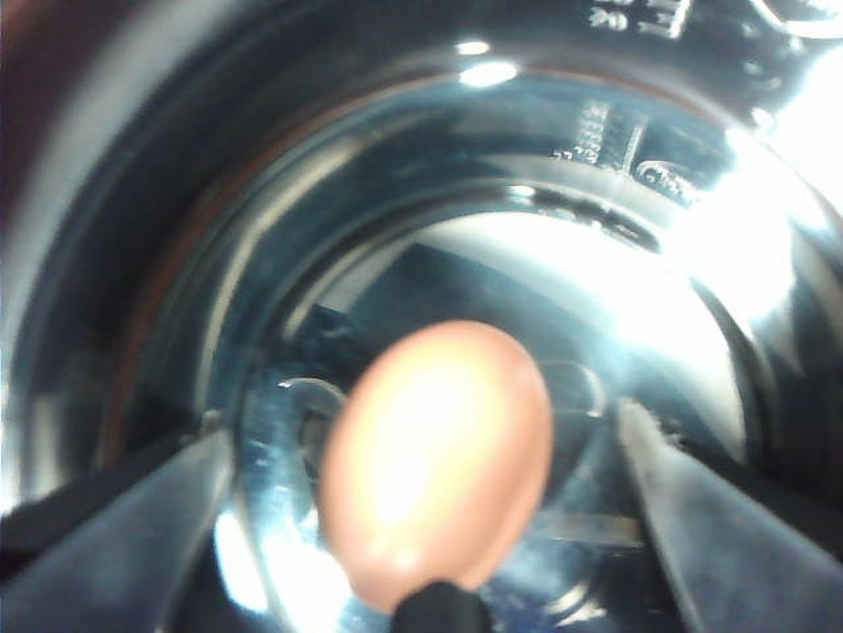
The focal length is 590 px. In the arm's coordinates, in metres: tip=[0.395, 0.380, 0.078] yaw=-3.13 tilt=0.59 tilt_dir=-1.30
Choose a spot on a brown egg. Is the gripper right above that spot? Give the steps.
Brown egg: at (437, 460)
Where the gripper would land: (431, 429)
Error right in the image ~ 0.008 m
Error up in the image ~ -0.005 m
Image right, in the arm's axes = (cos(yaw), sin(yaw)) = (cos(-3.13), sin(-3.13)) = (-1.000, -0.012)
Image up, in the arm's axes = (-sin(yaw), cos(yaw)) = (0.012, -1.000)
Move = error right * image right + error up * image up = 0.008 * (-1.000, -0.012) + (-0.005) * (0.012, -1.000) = (-0.008, 0.005) m
Target = tip + move = (0.395, 0.380) + (-0.008, 0.005) = (0.387, 0.385) m
Length of the move = sqrt((-0.008)**2 + 0.005**2) = 0.009 m
Lined up (within 0.02 m)? 0.009 < 0.02, so yes
